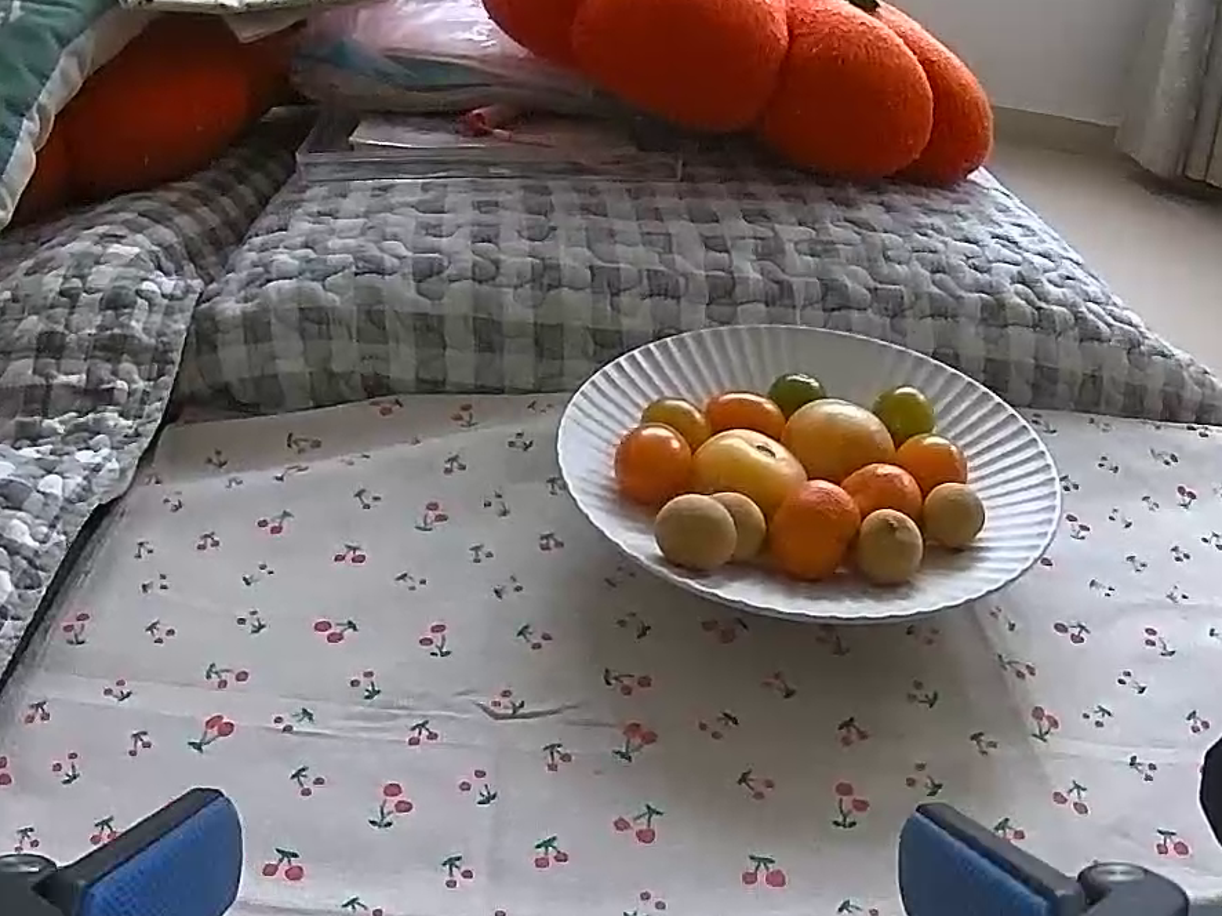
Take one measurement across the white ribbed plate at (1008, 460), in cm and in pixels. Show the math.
Real size ≈ 20.9 cm
Edge pixels: (558, 435), (1060, 517)
Size in pixels = √((1060 - 558)² + (517 - 435)²) = 509 px
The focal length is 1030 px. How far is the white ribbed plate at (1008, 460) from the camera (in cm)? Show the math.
Depth = focal length · real size / size in pixels = 1030 · 20.9 / 509 = 42.3 cm
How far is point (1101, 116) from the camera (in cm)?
214.1
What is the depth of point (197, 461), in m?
0.48
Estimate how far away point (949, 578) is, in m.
0.36
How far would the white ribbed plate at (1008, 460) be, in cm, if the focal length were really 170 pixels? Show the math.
Depth = focal length · real size / size in pixels = 170 · 20.9 / 509 = 7.0 cm
